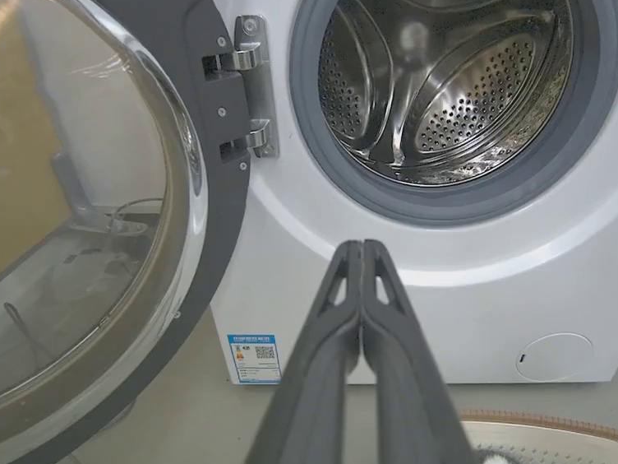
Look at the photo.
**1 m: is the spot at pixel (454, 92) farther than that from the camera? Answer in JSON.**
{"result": false}

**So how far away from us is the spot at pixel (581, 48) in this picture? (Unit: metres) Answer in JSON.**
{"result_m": 0.366}

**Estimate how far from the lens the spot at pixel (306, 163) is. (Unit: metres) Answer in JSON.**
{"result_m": 0.457}

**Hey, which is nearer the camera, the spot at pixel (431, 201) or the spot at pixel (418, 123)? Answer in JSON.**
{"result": "spot at pixel (431, 201)"}

